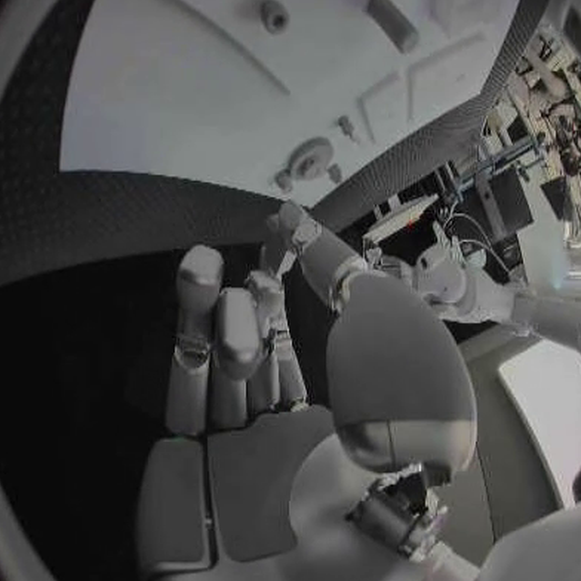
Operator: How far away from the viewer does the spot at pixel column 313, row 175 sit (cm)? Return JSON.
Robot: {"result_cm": 23.9}
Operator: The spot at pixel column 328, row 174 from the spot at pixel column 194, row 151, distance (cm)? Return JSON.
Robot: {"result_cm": 21.5}
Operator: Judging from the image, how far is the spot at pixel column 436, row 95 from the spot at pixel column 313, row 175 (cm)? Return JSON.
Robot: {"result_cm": 20.2}
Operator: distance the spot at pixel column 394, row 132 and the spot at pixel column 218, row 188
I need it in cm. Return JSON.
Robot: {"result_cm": 26.5}
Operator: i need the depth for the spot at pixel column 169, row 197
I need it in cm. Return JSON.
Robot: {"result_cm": 18.0}
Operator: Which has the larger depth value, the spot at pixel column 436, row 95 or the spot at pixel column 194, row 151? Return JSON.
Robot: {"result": "spot at pixel column 436, row 95"}
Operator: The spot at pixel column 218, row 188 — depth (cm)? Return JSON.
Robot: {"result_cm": 21.2}
